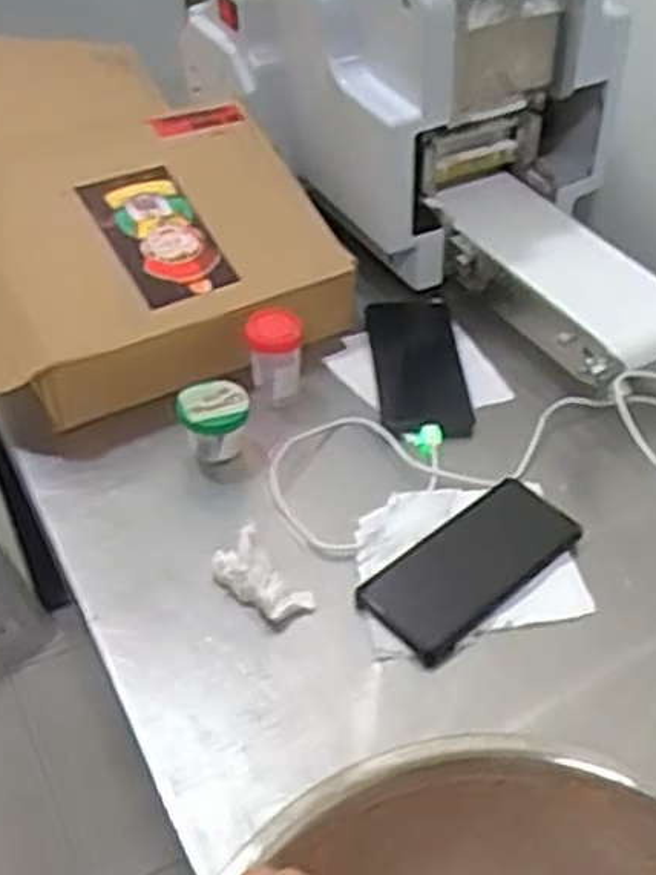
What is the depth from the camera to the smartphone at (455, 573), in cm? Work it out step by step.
Opposite edges: (388, 632), (546, 500)
Physical span parallel to the image plane ≈ 14.8 cm
Span in pixels = sqrt((546 - 388)^2 + (632 - 500)^2) = 206 px
Focal length ≈ 1010 px
Distance from the camera = focal length * physical span / span in pixels = 1010 * 14.8 / 206 = 72.6 cm
